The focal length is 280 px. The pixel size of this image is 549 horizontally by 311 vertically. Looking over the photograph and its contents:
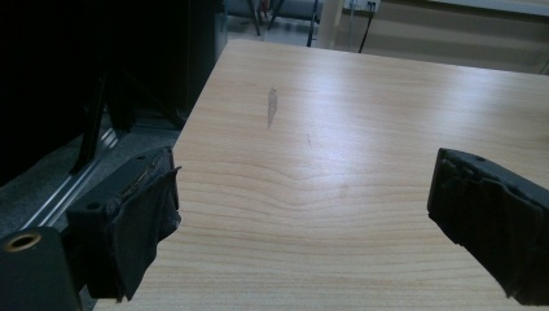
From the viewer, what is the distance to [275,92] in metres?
0.31

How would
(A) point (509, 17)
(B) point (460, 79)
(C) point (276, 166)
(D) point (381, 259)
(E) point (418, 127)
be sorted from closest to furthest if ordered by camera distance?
(D) point (381, 259), (C) point (276, 166), (E) point (418, 127), (B) point (460, 79), (A) point (509, 17)

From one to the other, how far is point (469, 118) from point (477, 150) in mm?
79

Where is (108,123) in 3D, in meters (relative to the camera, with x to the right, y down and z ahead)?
(-0.791, -0.152, 1.326)

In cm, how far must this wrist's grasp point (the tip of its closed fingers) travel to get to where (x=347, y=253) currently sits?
6.7

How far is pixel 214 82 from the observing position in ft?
1.03

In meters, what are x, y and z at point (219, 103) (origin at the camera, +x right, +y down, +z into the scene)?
(-0.054, -0.052, 0.276)

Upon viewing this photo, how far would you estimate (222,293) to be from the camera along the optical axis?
127 millimetres

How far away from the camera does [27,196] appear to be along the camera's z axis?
984 mm

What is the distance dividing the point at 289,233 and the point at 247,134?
0.342ft

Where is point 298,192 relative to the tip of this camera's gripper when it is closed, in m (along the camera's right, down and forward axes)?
(0.006, 0.017, 0.073)

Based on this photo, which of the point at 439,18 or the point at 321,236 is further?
the point at 439,18

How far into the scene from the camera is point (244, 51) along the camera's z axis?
1.384 feet

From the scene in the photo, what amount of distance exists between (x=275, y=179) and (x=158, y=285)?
9.7 centimetres

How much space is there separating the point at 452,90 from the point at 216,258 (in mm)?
403

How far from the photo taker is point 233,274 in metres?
0.14

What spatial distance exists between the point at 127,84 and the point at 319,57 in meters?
1.09

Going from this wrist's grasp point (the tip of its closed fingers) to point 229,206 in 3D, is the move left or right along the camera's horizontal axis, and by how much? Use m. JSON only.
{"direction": "left", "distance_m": 0.037}

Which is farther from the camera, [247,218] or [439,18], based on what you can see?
[439,18]

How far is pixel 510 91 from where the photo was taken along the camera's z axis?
418 millimetres

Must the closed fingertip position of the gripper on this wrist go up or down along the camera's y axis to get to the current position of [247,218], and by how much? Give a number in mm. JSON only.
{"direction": "down", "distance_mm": 29}

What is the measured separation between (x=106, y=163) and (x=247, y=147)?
3.830 ft

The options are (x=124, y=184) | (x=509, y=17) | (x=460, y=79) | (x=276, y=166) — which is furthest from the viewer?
(x=509, y=17)

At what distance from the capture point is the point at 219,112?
0.860 feet

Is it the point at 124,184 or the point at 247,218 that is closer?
the point at 124,184

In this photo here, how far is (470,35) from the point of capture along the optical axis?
1.32m

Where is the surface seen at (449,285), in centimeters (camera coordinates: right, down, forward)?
(9.0, 6.7, 14.3)
